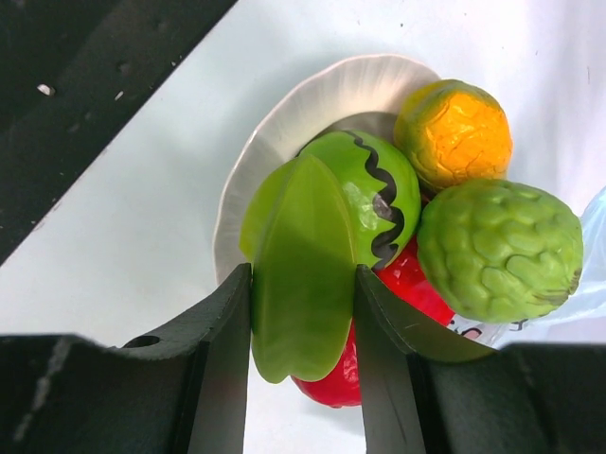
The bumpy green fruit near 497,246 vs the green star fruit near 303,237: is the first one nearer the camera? No.
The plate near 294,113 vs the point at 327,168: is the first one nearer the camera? No.
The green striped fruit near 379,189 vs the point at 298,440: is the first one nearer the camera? Yes.
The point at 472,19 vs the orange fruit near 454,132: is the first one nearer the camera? No.
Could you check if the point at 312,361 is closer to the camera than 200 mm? Yes.
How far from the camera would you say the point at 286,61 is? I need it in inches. 8.3 in.
